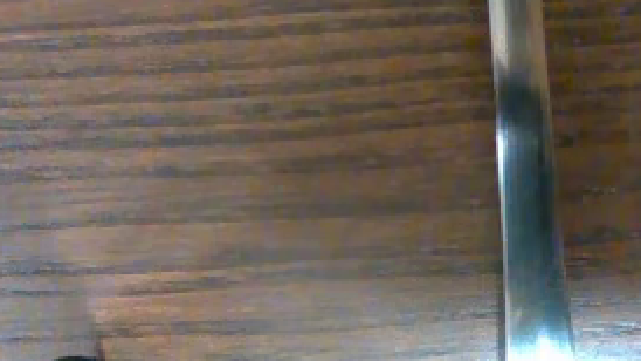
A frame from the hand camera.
How far is the point at (148,191) away from the point at (204,226)? Give it in cm.
0.8 cm
Now find how far the point at (321,78) is from the point at (216,235).
1) 2.4 cm
2) 1.1 cm
3) 5.0 cm
4) 0.5 cm
1
What distance is there between the point at (508,209) and the point at (604,90)?
1) 15.0 cm
2) 3.7 cm
3) 7.5 cm
4) 1.8 cm
4
is the point at (506,33) closer than 4 cm to the camera
1) No
2) Yes
1
Depth estimate for the point at (604,90), please.
1) 2.2 cm
2) 4.3 cm
3) 8.6 cm
4) 1.1 cm
3
What's the camera depth reading for the point at (148,191)?
1) 22.8 cm
2) 15.0 cm
3) 9.8 cm
4) 6.5 cm
3
